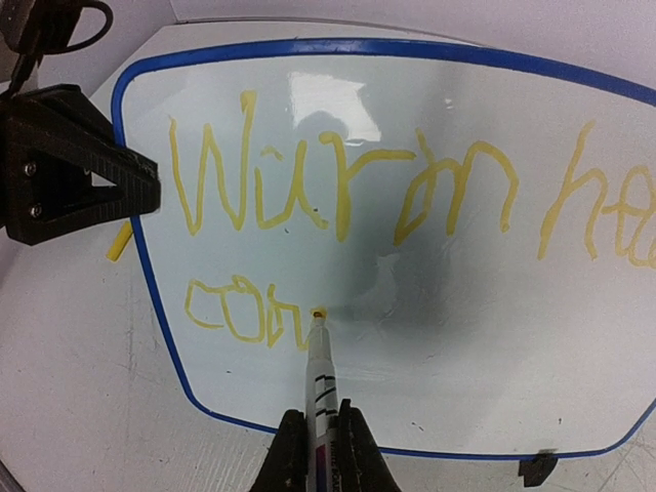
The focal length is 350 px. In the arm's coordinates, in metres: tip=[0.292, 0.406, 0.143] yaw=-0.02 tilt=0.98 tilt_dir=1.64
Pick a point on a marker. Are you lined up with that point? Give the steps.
Marker: pixel (322, 384)
Spot straight below the gripper: (352, 424)
Error right in the picture ~ -0.001 m
Error up in the picture ~ 0.012 m
Picture right, in the arm's axes = (cos(yaw), sin(yaw)) = (cos(-0.02), sin(-0.02)) = (1.000, -0.020)
Picture up, in the arm's axes = (-sin(yaw), cos(yaw)) = (0.020, 1.000)
Move = error right * picture right + error up * picture up = -0.001 * (1.000, -0.020) + 0.012 * (0.020, 1.000) = (-0.001, 0.012) m
New position = tip + move = (0.292, 0.406) + (-0.001, 0.012) = (0.291, 0.418) m
Distance to move = sqrt((-0.001)**2 + 0.012**2) = 0.012 m
Lined up (within 0.02 m)? 0.012 < 0.02, so yes
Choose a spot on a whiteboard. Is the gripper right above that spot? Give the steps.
Whiteboard: pixel (452, 197)
Spot straight below the gripper: (352, 424)
Error right in the picture ~ 0.045 m
Error up in the picture ~ 0.069 m
Picture right, in the arm's axes = (cos(yaw), sin(yaw)) = (cos(-0.02), sin(-0.02)) = (1.000, -0.020)
Picture up, in the arm's axes = (-sin(yaw), cos(yaw)) = (0.020, 1.000)
Move = error right * picture right + error up * picture up = 0.045 * (1.000, -0.020) + 0.069 * (0.020, 1.000) = (0.046, 0.068) m
New position = tip + move = (0.292, 0.406) + (0.046, 0.068) = (0.338, 0.474) m
Distance to move = sqrt(0.046**2 + 0.068**2) = 0.082 m
Lined up (within 0.02 m)? 0.082 >= 0.02, so no
